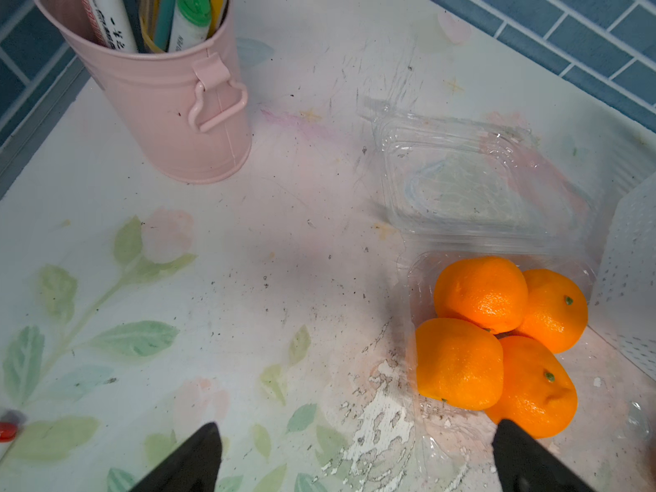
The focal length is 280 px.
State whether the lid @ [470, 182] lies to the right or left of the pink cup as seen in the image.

Right.

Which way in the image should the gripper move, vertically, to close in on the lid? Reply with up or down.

Up.

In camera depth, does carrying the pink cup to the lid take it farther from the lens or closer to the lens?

Farther.

